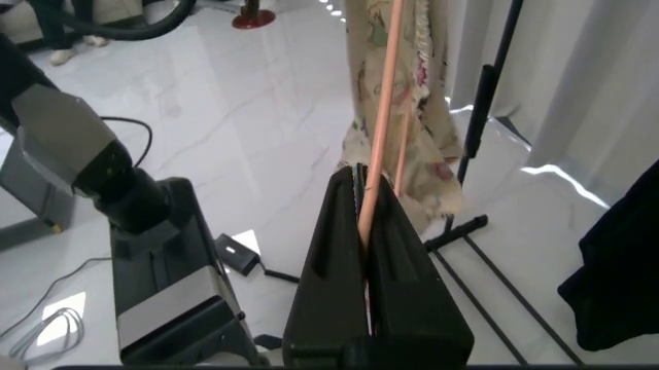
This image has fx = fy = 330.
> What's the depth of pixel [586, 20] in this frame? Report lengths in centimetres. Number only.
104
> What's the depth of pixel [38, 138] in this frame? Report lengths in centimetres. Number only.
37
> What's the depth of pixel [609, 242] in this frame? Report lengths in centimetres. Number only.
69
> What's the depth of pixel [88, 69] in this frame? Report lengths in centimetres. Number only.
277
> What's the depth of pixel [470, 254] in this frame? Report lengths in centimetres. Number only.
126
